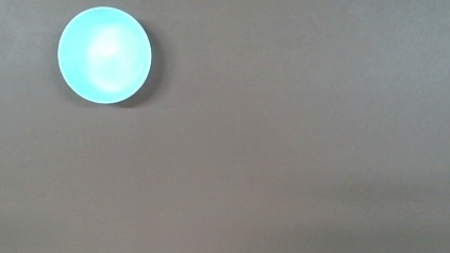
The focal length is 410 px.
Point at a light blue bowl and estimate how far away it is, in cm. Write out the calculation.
Location: (105, 49)
Endpoints: (71, 21), (138, 88)
Size in pixels = √((138 − 71)² + (88 − 21)²) = 95 px
Physical size ≈ 12.1 cm
Distance from the camera = focal length × physical size / size in pixels = 410 × 12.1 / 95 = 52.2 cm
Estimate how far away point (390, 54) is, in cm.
54.6
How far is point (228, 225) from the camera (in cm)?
59.5
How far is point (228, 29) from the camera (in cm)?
54.9
